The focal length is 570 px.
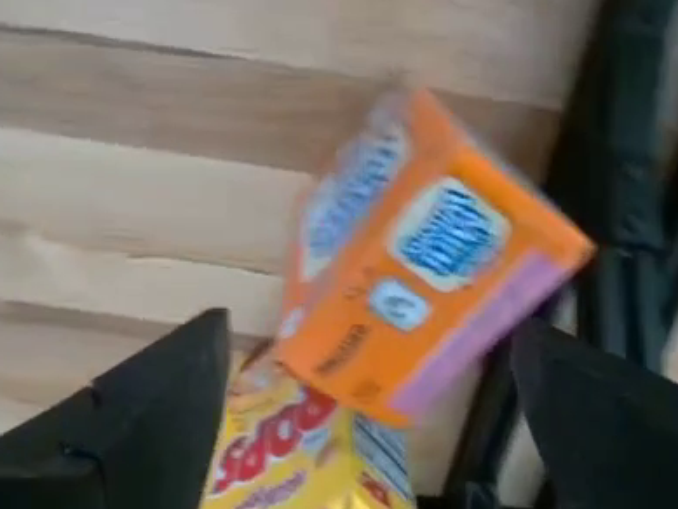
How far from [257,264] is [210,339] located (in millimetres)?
176

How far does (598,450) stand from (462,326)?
6.3 centimetres

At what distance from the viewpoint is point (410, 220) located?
0.431ft

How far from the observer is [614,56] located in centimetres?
20.7

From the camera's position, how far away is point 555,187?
9.59 inches

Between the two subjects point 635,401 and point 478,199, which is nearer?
point 635,401

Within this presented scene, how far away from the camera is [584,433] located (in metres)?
0.08

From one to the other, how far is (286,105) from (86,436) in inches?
7.66

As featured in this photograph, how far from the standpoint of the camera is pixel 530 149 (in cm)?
24.7

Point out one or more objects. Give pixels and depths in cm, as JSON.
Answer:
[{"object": "tilted orange-pink box", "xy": [424, 265], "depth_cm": 13.5}, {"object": "yellow box", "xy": [284, 475], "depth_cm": 19.3}]

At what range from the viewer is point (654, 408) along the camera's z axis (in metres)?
0.07

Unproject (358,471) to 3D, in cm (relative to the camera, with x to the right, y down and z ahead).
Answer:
(0.6, 6.9, 18.0)

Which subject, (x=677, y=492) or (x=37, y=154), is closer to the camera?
(x=677, y=492)

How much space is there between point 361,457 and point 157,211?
0.473ft

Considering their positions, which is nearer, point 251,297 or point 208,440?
point 208,440

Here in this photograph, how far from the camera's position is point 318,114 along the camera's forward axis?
9.43 inches

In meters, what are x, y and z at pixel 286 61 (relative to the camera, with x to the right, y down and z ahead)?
(-0.022, -0.079, 0.230)

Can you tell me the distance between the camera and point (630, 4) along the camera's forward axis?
200mm
